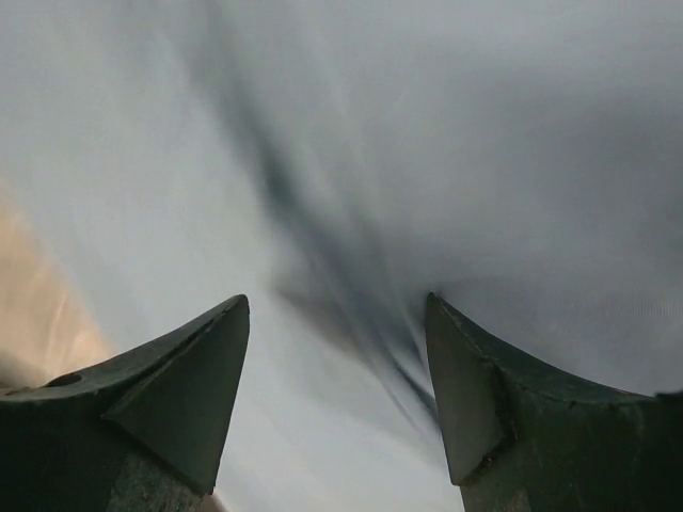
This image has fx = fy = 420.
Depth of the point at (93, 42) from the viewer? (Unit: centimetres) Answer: 14.5 cm
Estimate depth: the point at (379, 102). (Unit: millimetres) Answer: 126 mm
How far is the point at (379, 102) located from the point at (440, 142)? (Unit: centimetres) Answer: 2.2 cm
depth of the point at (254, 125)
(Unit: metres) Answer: 0.141 m
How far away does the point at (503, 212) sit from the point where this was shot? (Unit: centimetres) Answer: 13.0 cm
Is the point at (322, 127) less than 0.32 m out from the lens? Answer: Yep
